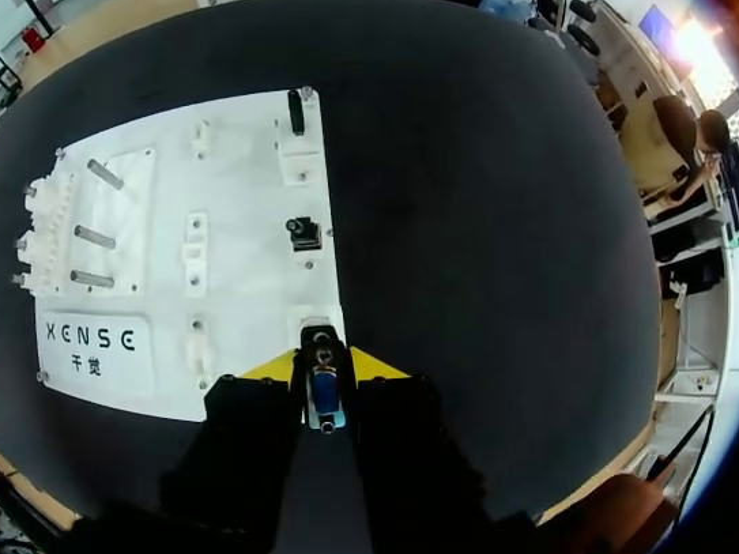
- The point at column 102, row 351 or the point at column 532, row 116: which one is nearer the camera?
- The point at column 102, row 351 is in front.
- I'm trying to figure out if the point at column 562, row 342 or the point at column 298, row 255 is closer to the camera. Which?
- I'd say the point at column 298, row 255.
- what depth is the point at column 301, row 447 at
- 6.6 inches from the camera.
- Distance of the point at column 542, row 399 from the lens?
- Depth: 7.9 inches.
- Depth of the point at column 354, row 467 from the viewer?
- Roughly 6.7 inches.
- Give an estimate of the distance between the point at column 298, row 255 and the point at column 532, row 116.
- Roughly 11.1 inches.
